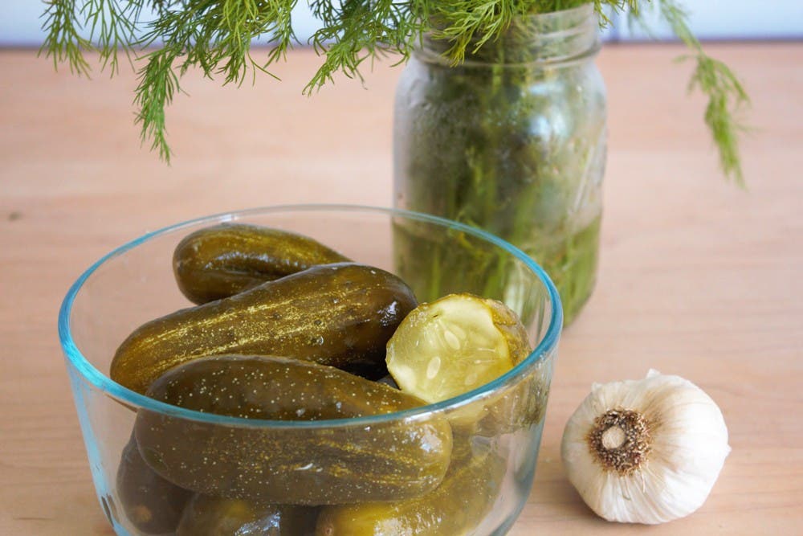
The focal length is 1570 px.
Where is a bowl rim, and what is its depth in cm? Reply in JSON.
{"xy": [363, 420], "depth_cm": 46.0}
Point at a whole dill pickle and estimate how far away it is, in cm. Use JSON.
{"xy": [291, 444], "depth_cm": 46.4}
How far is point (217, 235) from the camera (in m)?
0.576
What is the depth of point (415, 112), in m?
0.631
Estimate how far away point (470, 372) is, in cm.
51.1
